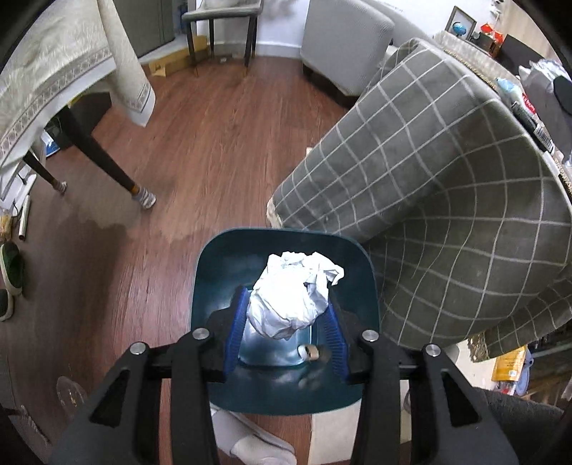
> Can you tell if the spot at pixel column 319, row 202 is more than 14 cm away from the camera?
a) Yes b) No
a
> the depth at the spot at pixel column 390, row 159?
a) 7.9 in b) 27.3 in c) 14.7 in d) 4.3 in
a
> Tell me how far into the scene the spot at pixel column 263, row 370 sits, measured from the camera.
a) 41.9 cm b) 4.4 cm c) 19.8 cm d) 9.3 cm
a
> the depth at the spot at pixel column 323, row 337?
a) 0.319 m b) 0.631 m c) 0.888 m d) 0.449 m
d
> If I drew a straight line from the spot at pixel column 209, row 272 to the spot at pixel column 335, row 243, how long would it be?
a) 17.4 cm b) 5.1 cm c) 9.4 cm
a
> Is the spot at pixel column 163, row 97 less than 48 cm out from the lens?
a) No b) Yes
a
